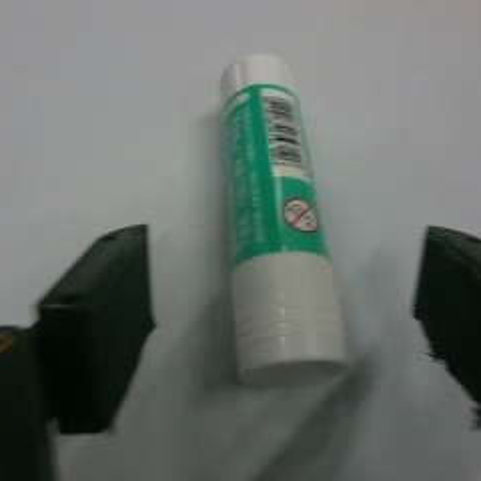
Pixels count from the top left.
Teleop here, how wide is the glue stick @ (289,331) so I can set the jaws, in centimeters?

2 cm

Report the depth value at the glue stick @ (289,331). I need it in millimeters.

94 mm

